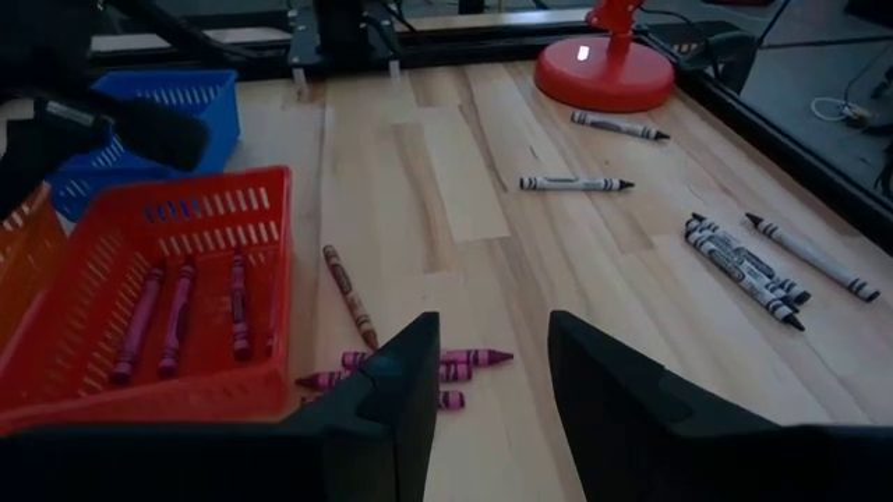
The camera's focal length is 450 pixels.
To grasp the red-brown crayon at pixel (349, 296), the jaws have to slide left.
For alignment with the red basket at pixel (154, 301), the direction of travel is left.
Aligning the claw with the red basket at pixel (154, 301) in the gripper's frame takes 19 cm left and 7 cm down.
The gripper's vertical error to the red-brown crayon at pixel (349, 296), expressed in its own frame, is 7 cm down.
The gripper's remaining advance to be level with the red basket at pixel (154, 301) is 15 cm.
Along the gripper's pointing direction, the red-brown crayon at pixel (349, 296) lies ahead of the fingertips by 16 cm.
